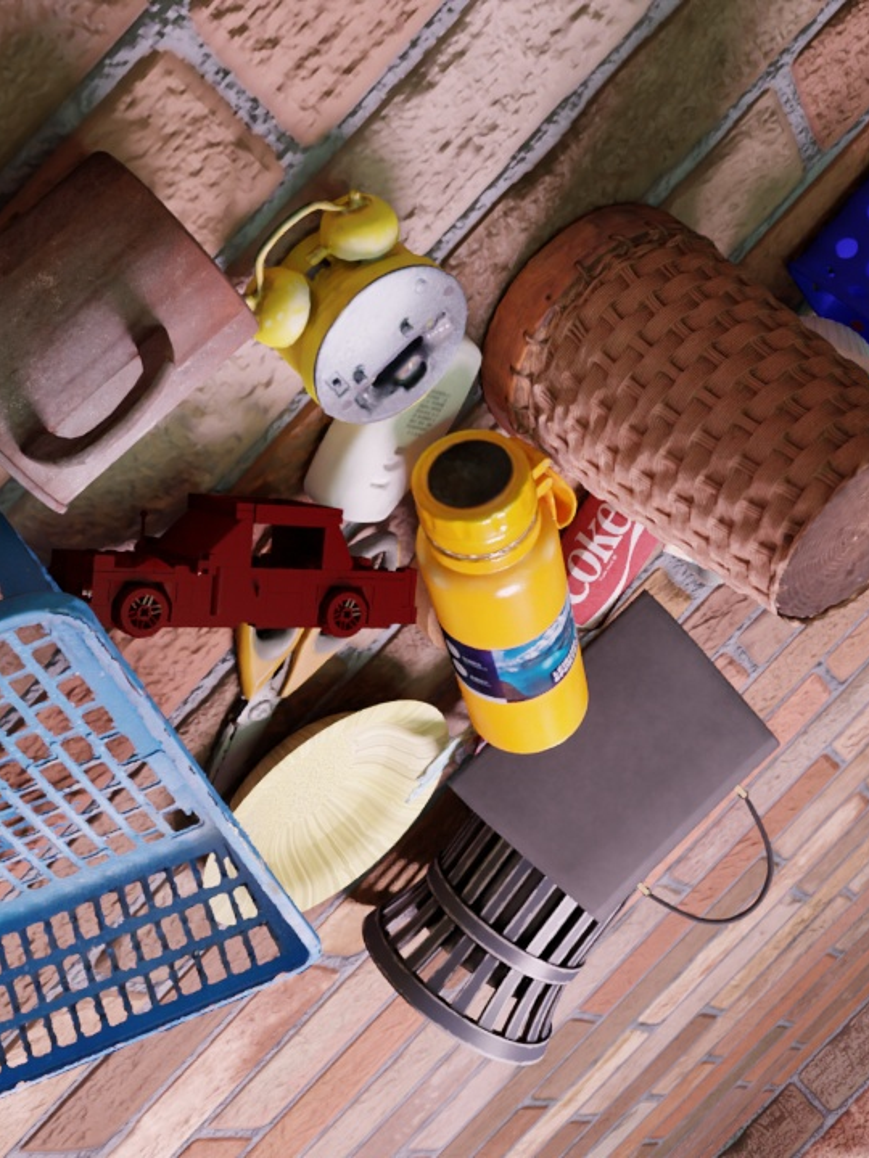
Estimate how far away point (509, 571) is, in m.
0.786
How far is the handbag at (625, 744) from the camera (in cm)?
95.6
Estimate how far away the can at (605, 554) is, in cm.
94.2
